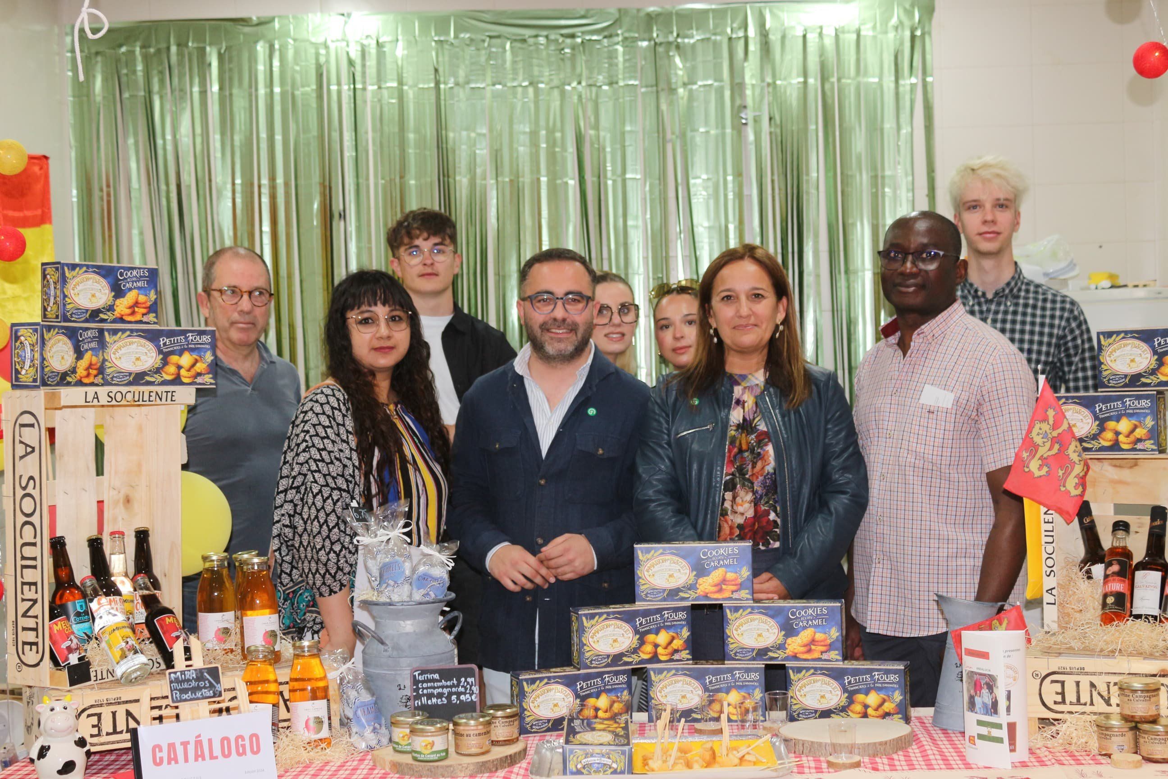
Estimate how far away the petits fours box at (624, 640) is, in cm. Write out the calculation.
Endpoints: (571, 639), (690, 631)
Physical span ≈ 25.2 cm
Span in pixels = sqrt((690 - 571)^2 + (639 - 631)^2) = 119 px
Focal length ≈ 1030 px
Distance from the camera = focal length * physical span / span in pixels = 1030 * 25.2 / 119 = 218.1 cm
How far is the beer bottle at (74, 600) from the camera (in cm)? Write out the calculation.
Endpoints: (52, 537), (84, 650)
Physical span ≈ 25.4 cm
Span in pixels = sqrt((84 - 52)^2 + (650 - 537)^2) = 117 px
Distance from the camera = focal length * physical span / span in pixels = 1030 * 25.4 / 117 = 223.6 cm
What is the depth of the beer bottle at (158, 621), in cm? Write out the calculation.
Endpoints: (133, 578), (174, 662)
Physical span ≈ 19.6 cm
Span in pixels = sqrt((174 - 133)^2 + (662 - 578)^2) = 93 px
Distance from the camera = focal length * physical span / span in pixels = 1030 * 19.6 / 93 = 217.1 cm
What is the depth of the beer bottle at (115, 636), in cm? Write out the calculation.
Endpoints: (90, 576), (136, 682)
Physical span ≈ 22.5 cm
Span in pixels = sqrt((136 - 90)^2 + (682 - 576)^2) = 116 px
Distance from the camera = focal length * physical span / span in pixels = 1030 * 22.5 / 116 = 199.8 cm
